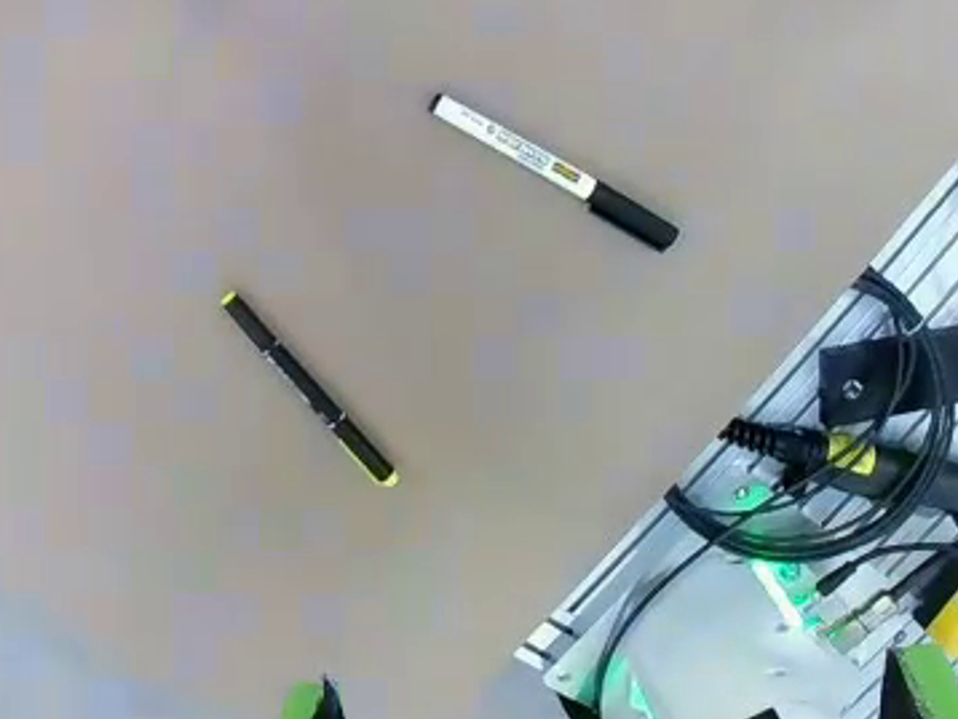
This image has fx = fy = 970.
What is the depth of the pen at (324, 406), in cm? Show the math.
Actual size ≈ 13.3 cm
Endpoints: (225, 296), (393, 483)
Size in pixels = √((393 − 225)² + (483 − 296)²) = 251 px
Distance = focal length × actual size / size in pixels = 970 × 13.3 / 251 = 51.4 cm
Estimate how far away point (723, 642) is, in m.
0.671
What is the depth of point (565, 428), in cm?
52.3
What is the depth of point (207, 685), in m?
0.558
